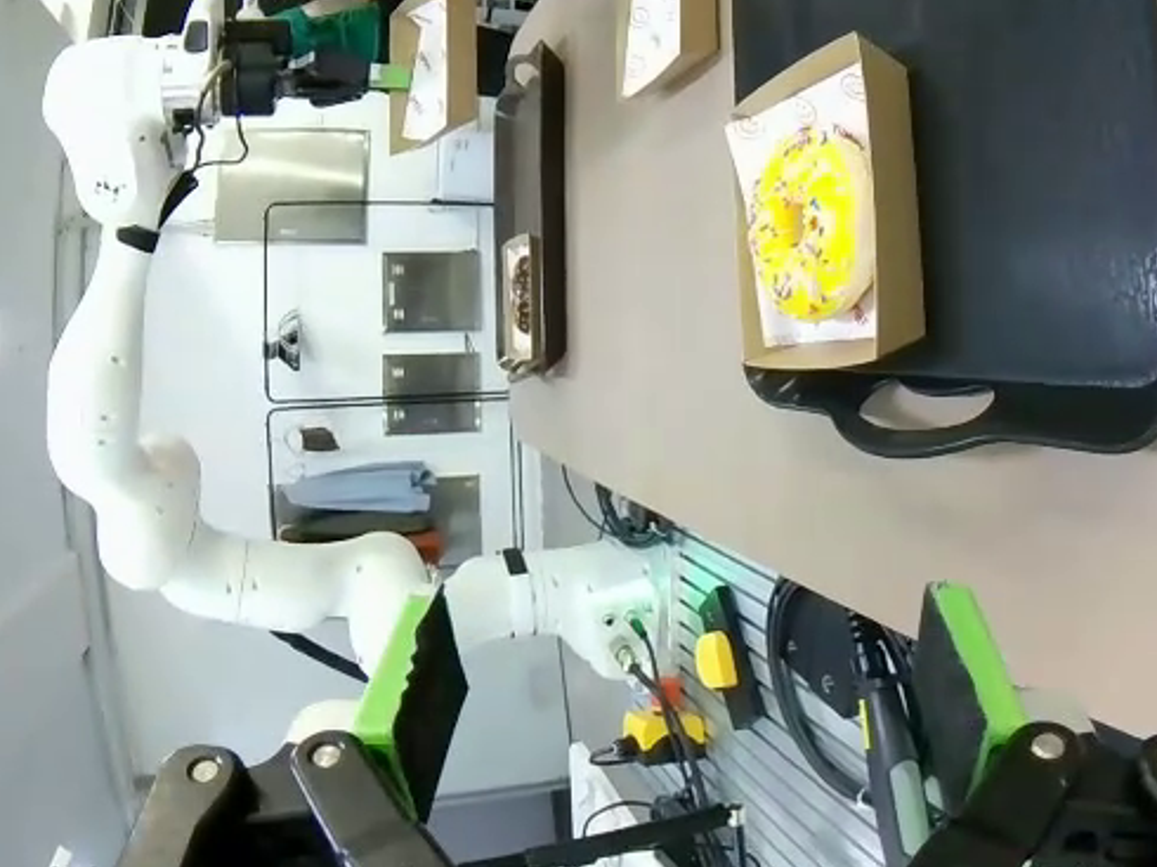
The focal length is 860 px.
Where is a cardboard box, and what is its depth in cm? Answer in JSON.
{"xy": [442, 90], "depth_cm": 66.0}
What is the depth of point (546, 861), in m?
0.666
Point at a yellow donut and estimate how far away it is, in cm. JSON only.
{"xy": [815, 197], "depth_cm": 39.6}
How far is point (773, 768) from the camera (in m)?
0.815
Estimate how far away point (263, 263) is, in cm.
408.9
